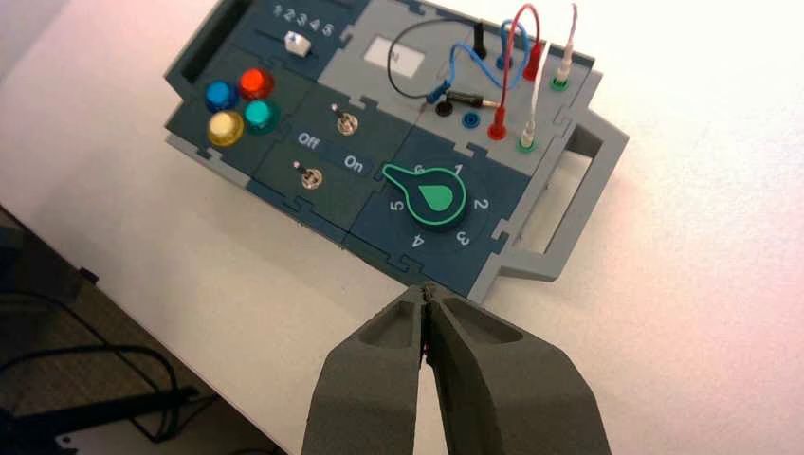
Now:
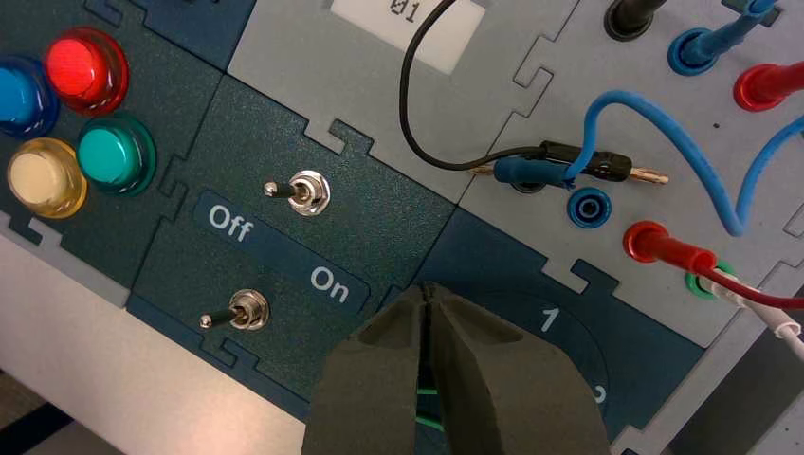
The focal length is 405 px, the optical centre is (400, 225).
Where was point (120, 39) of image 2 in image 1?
[272, 72]
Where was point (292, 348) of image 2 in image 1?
[331, 197]
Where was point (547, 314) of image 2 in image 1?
[457, 167]
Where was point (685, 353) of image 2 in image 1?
[522, 181]
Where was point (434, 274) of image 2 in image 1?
[404, 154]
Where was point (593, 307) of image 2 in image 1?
[478, 163]
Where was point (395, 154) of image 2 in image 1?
[387, 105]
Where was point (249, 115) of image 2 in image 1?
[324, 96]
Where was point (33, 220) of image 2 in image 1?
[209, 148]
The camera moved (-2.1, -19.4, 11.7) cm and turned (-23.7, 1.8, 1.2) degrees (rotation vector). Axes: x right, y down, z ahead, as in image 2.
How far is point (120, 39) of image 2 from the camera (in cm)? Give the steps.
In image 1: (272, 72)
Lens distortion: small
Without the rotation = (272, 72) rotated by (23.7, -1.8, -1.2) degrees = (209, -171)
Shift in y = -171 − 39 = -210 px
Pixels from centre = -171 − 225 = -396 px
Depth = (focal length × move down − pixels from centre × move ahead) / shift = (405 × (-19.4) − (-396) × 11.7) / (-210) = (-7857 − (-4633.2)) / (-210) = -3223.8 / (-210) = 15.4 cm
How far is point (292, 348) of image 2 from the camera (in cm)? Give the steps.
In image 1: (331, 197)
Lens distortion: small
Without the rotation = (331, 197) rotated by (23.7, -1.8, -1.2) degrees = (306, 14)
Shift in y = 14 − 348 = -334 px
Pixels from centre = 14 − 225 = -211 px
Depth = (focal length × move down − pixels from centre × move ahead) / shift = (405 × (-19.4) − (-211) × 11.7) / (-334) = (-7857 − (-2468.7)) / (-334) = -5388.3 / (-334) = 16.1 cm
